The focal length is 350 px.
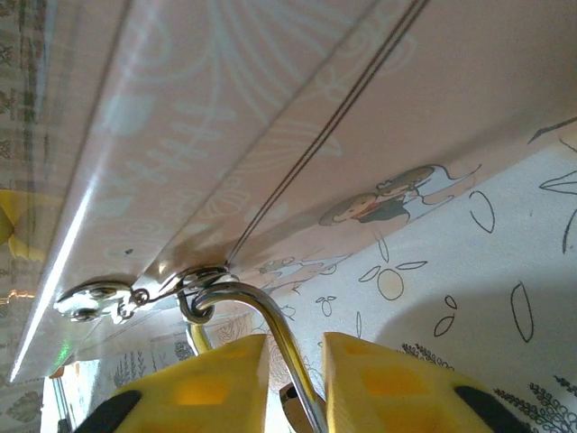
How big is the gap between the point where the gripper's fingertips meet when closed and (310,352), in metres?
0.041

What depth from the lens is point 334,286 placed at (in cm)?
12.3

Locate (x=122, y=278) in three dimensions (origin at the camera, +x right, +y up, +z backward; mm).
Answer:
(-31, -11, -63)

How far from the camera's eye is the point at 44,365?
12.2cm

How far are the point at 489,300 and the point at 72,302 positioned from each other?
0.091 m

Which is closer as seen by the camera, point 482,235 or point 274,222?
point 274,222

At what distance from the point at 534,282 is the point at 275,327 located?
0.199 ft

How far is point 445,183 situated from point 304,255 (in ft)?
0.128

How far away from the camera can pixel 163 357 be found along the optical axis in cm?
23.7

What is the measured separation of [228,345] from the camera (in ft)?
0.270

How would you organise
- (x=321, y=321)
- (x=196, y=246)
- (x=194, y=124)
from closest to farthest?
(x=194, y=124), (x=196, y=246), (x=321, y=321)

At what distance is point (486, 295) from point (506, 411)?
0.115 feet

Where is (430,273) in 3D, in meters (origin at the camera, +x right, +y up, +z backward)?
(0.038, -0.016, -0.097)

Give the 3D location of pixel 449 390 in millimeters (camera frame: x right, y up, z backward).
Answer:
(28, -31, -62)

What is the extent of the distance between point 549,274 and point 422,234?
1.22 inches

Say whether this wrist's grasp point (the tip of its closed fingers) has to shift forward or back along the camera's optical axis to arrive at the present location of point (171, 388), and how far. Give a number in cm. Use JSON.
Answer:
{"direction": "back", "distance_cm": 2.8}

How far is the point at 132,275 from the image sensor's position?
64mm

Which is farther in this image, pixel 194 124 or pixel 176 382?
pixel 176 382

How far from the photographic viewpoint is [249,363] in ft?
0.240

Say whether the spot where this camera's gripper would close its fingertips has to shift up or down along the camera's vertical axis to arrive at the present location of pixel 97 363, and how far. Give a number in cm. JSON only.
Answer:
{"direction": "down", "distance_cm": 12.1}

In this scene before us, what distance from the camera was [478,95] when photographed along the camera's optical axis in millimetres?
46

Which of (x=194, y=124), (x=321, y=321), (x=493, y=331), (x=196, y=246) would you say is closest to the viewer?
(x=194, y=124)

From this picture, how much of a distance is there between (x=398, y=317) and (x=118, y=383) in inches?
12.00

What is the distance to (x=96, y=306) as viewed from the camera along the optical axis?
2.67 inches

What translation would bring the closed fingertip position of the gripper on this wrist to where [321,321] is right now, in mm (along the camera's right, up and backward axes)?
(10, -2, -34)

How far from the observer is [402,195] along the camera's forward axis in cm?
7.5

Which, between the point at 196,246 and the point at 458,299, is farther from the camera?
the point at 458,299
